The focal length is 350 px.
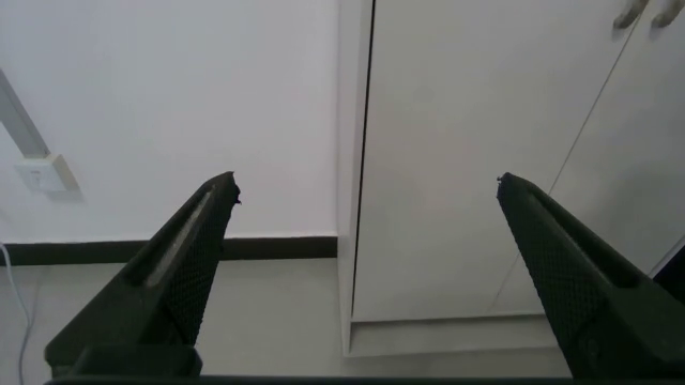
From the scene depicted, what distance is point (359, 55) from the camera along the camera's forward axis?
268 millimetres

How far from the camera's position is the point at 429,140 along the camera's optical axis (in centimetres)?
32.2

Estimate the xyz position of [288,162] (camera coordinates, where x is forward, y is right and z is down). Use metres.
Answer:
(0.597, -0.088, -0.058)

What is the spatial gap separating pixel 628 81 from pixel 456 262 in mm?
255

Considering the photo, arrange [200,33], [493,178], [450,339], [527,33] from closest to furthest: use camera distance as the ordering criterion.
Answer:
[527,33] → [493,178] → [200,33] → [450,339]

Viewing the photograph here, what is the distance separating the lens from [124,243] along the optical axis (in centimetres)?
66.9

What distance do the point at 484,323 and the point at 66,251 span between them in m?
0.810

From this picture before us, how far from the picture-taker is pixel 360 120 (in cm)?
30.1

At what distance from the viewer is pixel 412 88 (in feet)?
0.946

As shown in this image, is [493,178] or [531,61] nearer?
[531,61]

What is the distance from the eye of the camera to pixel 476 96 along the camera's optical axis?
0.982 feet

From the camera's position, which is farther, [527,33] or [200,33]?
[200,33]

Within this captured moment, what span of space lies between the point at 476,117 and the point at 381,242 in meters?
0.171

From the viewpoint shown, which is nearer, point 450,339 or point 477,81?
point 477,81

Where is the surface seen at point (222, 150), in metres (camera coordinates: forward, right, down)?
(0.575, -0.195, -0.076)

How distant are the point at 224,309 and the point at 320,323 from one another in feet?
0.595

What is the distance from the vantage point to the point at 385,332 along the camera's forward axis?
611 millimetres

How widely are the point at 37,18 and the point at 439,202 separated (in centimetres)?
56.2

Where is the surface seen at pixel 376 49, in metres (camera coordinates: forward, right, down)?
(0.267, 0.028, -0.113)

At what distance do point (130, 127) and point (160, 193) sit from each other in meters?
0.126

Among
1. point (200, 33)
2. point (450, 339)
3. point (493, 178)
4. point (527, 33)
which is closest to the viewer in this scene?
point (527, 33)

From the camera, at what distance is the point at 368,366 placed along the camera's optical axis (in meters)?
0.582

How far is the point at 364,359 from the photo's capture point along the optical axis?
0.589 meters
